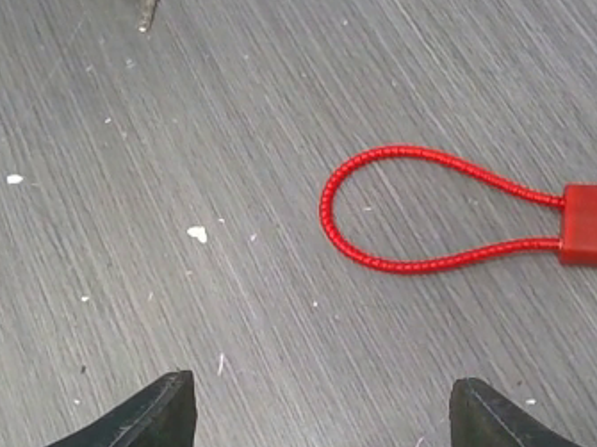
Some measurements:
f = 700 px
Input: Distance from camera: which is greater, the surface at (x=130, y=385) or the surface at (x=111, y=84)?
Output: The surface at (x=111, y=84)
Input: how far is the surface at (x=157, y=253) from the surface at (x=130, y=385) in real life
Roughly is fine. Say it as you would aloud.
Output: Six centimetres
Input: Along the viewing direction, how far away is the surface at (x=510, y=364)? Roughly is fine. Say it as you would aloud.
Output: Twenty-nine centimetres
